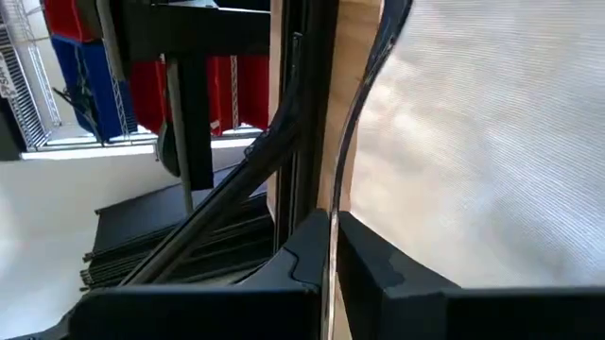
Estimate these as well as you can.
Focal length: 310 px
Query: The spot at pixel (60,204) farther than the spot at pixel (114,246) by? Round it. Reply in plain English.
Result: I'd say 0.4 metres.
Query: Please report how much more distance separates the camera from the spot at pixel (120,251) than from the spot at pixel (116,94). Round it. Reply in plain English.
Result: Depth difference is 0.5 metres.
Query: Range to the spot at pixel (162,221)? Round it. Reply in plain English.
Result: Somewhere near 2.6 metres.
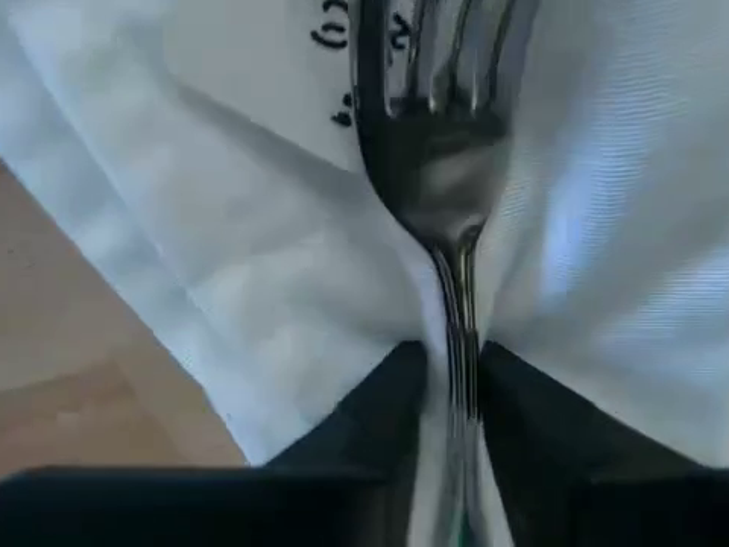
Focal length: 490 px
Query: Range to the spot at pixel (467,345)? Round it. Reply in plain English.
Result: Somewhere near 0.1 metres.
